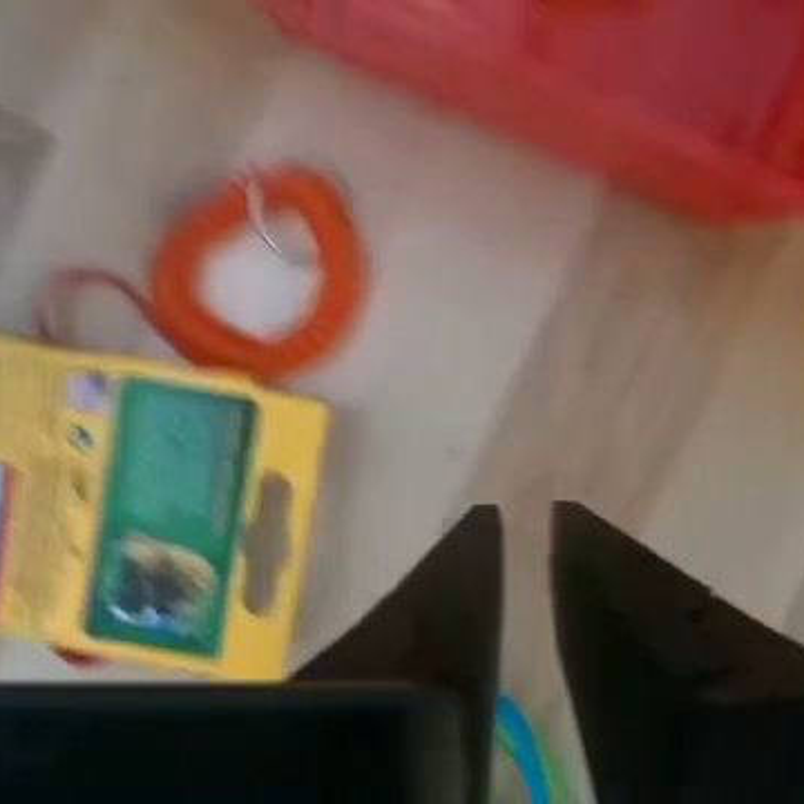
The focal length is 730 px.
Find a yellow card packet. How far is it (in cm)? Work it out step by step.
Position in the image: (61, 492)
Opposite edges: (41, 639), (92, 354)
Span in pixels = sqrt((92 - 41)**2 + (639 - 354)**2) = 290 px
True span ~ 6.9 cm
Depth = focal length * true span / span in pixels = 730 * 6.9 / 290 = 17.4 cm
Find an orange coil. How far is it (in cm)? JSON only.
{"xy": [262, 269], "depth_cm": 18.2}
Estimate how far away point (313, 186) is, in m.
0.179
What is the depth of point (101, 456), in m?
0.167
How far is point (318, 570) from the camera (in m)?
0.183
